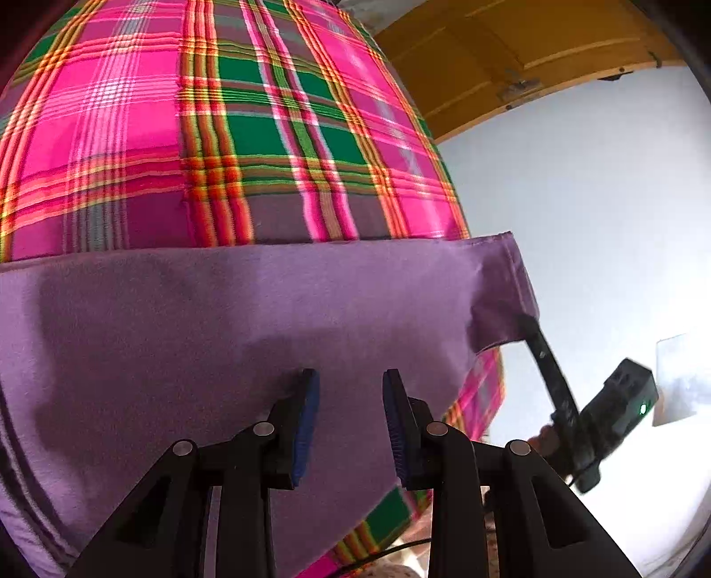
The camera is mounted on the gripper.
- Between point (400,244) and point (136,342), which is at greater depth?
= point (400,244)
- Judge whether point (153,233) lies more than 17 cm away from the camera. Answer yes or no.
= no
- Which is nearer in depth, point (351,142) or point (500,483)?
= point (500,483)
